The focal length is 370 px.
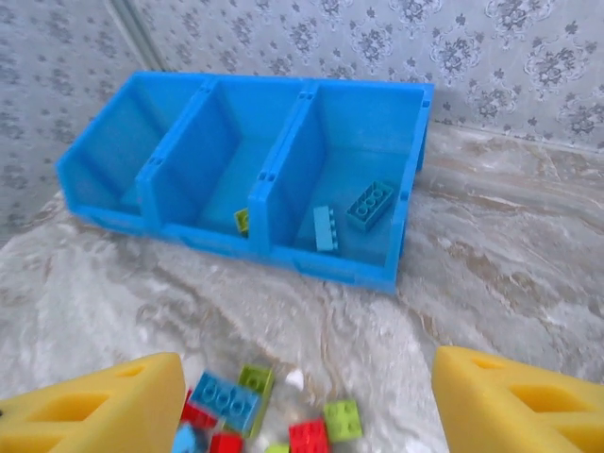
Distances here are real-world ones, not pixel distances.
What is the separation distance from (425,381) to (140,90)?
57.7 centimetres

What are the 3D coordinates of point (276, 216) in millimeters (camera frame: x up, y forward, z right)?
(12, 418, -30)

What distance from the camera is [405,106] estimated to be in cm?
45.9

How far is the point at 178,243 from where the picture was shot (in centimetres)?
48.7

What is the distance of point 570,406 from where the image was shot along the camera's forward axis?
0.217 feet

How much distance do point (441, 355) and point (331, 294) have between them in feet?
1.149

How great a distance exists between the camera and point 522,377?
72 mm

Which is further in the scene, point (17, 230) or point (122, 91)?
point (17, 230)

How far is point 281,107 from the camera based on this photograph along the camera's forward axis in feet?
1.733

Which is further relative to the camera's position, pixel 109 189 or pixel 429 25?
pixel 109 189

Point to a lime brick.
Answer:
(242,221)

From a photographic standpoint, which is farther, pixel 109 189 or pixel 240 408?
pixel 109 189

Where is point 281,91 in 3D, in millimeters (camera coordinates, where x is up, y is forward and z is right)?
(186, 504, -30)

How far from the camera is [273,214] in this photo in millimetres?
408

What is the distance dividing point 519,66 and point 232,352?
49.0 cm

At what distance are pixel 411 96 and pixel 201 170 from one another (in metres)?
0.297

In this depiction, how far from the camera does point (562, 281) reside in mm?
394

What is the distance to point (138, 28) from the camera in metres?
0.717
